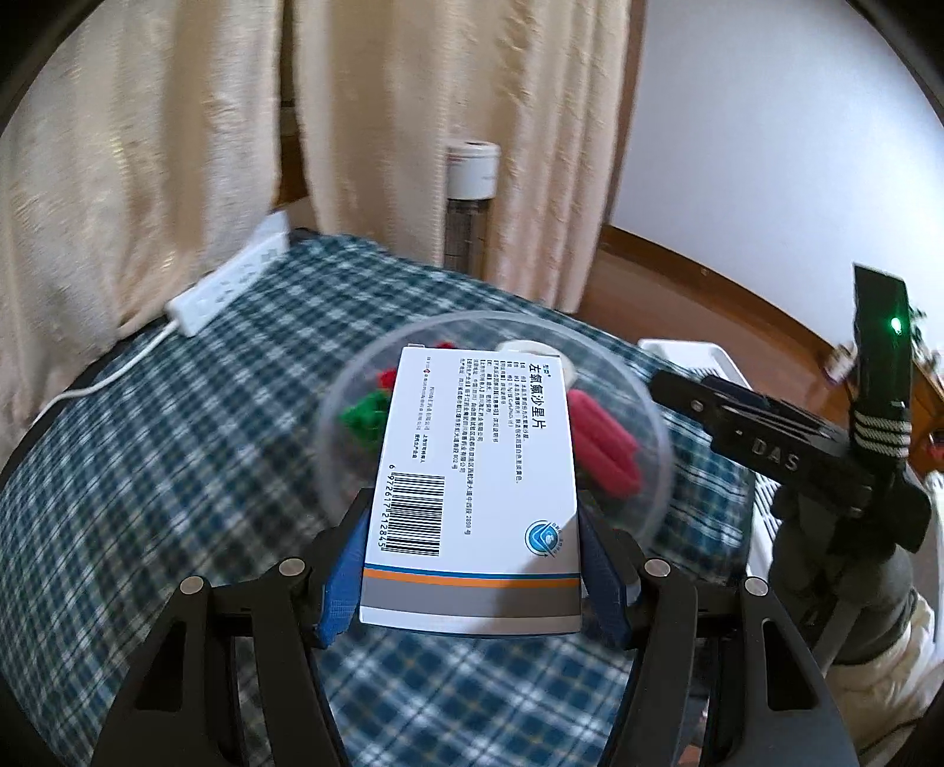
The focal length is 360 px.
### I want to know how far the white medicine box is from the camera. (Unit: millimetres) Return JSON.
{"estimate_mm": 111}

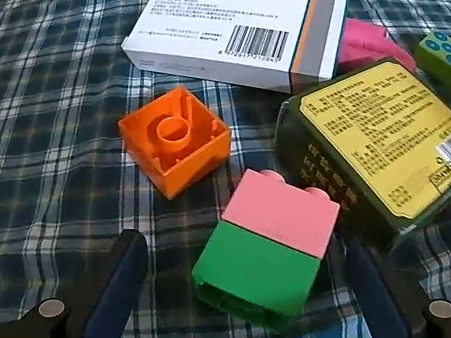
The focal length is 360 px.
### I want to know how far the yellow label is from the camera. (Unit: millimetres) Return JSON.
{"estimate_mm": 122}

